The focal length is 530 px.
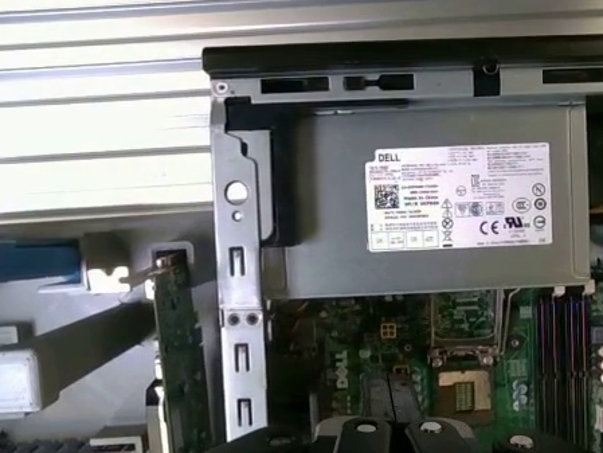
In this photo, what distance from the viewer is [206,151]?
1.264 ft

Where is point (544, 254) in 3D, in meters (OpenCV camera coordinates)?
(0.103, 0.012, 0.215)

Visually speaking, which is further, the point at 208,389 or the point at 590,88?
the point at 208,389

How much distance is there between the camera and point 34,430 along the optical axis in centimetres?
39.0

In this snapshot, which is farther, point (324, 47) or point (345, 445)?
point (324, 47)

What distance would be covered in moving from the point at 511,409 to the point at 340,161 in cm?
24.2

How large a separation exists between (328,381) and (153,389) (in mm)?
118

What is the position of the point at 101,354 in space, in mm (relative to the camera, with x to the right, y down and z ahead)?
(-119, 76, 324)

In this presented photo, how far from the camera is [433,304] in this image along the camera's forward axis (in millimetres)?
341

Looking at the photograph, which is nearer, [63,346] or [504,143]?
[504,143]

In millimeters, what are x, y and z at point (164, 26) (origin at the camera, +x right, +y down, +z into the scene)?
(-95, -140, 386)

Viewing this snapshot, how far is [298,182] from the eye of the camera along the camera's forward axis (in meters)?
0.223

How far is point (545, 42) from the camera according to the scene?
0.202m

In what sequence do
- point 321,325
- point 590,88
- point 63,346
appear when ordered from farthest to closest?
point 321,325
point 63,346
point 590,88

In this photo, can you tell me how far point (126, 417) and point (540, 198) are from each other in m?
0.317

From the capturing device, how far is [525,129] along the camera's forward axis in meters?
0.216

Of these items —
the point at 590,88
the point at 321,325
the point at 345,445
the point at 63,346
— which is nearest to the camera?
the point at 345,445

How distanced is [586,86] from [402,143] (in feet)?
0.252

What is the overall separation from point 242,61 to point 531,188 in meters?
0.129

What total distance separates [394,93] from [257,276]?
9.0cm

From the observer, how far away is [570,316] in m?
0.345

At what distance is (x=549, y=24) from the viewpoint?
0.361 meters

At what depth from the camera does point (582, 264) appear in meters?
0.213
